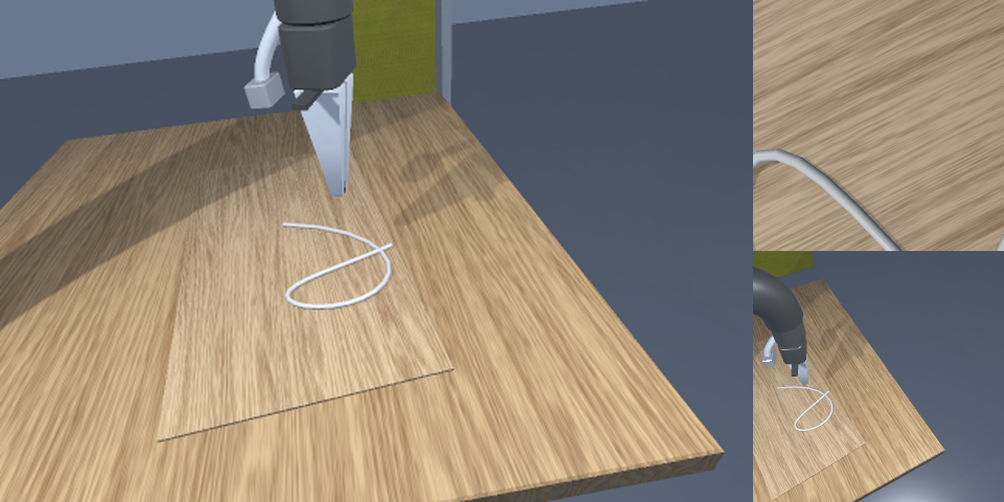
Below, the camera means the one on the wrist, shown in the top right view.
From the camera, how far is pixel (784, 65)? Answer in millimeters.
189
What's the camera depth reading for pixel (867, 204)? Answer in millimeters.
184
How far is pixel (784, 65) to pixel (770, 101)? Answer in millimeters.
18
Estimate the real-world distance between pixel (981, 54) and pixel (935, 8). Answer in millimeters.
31
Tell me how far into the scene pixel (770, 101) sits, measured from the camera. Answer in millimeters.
190
